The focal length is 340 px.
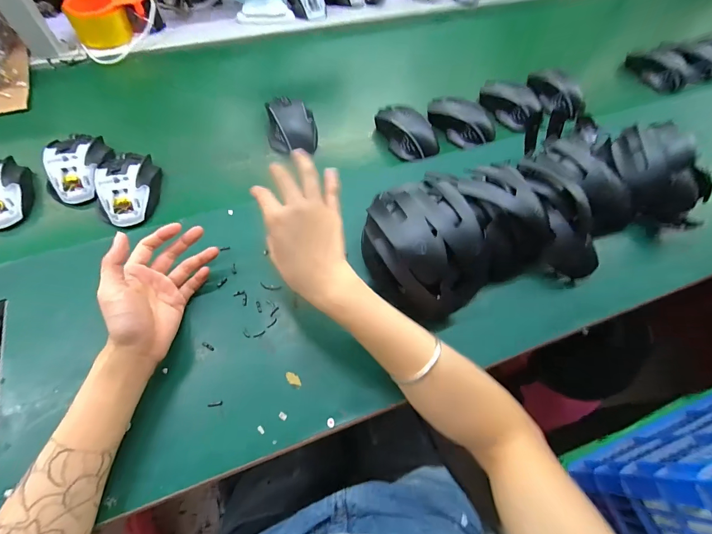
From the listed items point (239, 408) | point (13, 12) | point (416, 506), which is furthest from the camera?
point (13, 12)

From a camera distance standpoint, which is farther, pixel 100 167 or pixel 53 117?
pixel 53 117

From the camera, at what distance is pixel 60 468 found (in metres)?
0.26

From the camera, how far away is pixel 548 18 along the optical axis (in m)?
1.03

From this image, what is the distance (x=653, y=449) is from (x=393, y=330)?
1.965ft

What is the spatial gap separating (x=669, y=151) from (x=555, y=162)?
0.18m

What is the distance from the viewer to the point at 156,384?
34.2 cm

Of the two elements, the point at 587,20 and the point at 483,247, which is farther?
the point at 587,20

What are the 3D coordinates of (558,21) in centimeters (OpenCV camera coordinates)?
(61.2, -74.2, 103.4)

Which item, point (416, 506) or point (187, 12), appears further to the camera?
point (187, 12)

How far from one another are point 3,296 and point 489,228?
0.55m

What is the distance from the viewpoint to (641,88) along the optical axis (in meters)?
0.68

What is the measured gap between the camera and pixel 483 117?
0.55m

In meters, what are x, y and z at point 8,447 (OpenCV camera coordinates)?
(-0.321, 0.166, 0.308)

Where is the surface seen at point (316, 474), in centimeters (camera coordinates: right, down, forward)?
(-5.5, 28.5, 46.5)

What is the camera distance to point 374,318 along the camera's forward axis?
0.31 m

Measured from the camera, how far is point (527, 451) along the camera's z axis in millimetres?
297

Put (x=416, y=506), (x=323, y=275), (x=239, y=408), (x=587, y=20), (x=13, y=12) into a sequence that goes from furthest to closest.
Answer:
(x=587, y=20), (x=13, y=12), (x=416, y=506), (x=239, y=408), (x=323, y=275)

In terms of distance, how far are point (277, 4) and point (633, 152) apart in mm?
677

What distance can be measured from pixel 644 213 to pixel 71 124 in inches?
34.86

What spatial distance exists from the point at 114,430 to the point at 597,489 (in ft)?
2.35

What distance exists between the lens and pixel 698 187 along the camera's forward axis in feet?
1.48

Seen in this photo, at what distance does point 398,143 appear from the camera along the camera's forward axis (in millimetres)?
517
